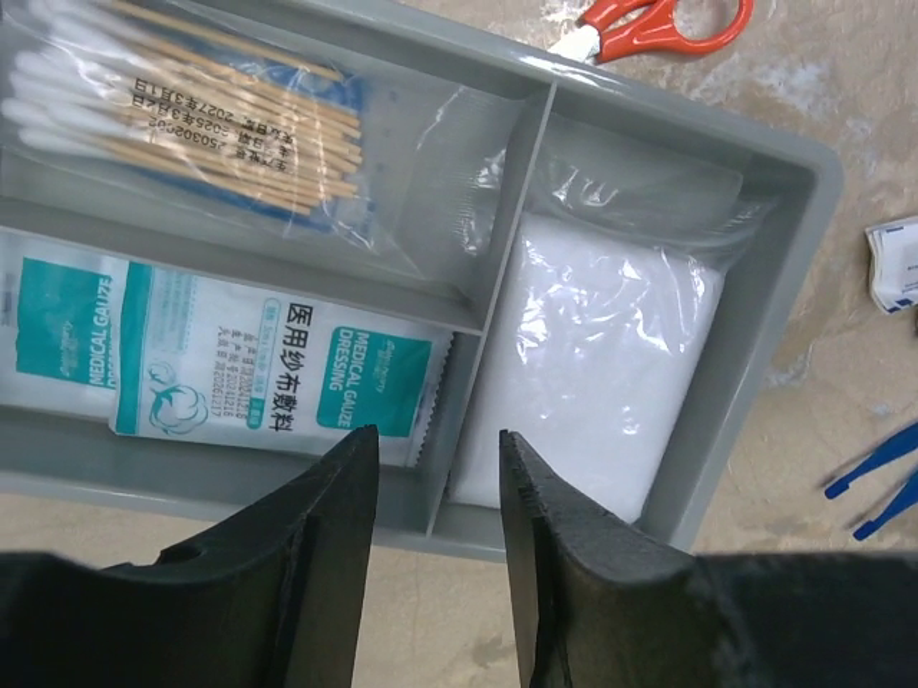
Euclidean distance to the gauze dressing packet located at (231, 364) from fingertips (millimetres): 70
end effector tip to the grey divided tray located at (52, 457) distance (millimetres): 111
